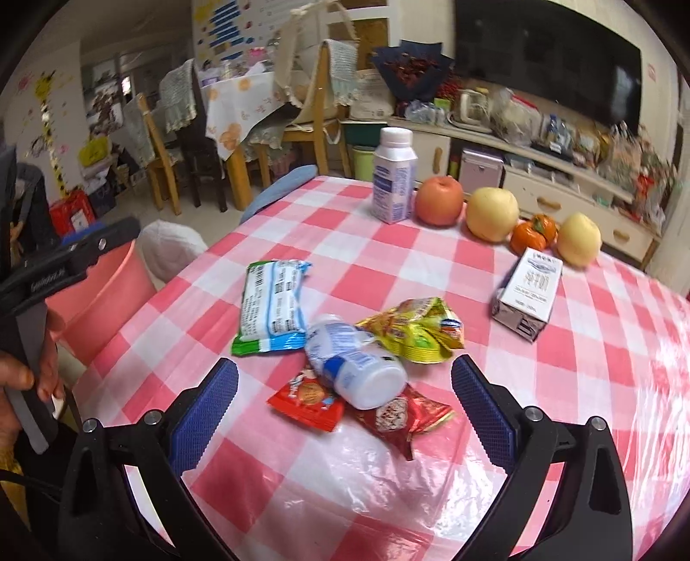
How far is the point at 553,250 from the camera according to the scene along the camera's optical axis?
0.327 m

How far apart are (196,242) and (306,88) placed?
116.0 cm

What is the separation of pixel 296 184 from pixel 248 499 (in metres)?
0.496

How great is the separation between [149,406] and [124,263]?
18.6cm

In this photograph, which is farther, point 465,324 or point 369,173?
point 369,173

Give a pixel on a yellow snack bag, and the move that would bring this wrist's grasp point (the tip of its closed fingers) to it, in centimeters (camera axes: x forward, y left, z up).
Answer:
(414, 330), offset (5.6, -4.7, 0.4)

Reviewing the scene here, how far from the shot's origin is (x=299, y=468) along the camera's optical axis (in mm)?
150

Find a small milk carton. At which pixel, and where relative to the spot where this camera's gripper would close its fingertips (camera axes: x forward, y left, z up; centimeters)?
(528, 294), offset (9.0, -18.0, 2.8)

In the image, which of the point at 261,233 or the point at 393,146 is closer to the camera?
the point at 393,146

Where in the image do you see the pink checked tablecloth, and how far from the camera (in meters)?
[328,242], 0.344 meters

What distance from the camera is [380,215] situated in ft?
1.245

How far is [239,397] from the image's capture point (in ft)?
0.623

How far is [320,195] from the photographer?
0.459m

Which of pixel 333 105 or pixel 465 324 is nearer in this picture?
pixel 465 324

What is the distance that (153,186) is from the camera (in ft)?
5.007

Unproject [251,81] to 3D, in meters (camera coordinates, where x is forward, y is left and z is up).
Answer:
(0.981, 0.482, 1.025)

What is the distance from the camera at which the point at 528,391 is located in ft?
0.587

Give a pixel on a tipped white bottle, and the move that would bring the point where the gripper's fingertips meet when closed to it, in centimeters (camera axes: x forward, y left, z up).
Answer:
[358, 367], offset (2.0, -0.6, -1.1)

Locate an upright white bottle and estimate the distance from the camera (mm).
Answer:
(395, 177), 323 mm

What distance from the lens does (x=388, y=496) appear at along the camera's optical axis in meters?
0.134

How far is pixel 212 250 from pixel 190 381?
0.674 feet

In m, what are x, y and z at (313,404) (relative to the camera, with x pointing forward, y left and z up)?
(0.164, 0.022, -0.079)
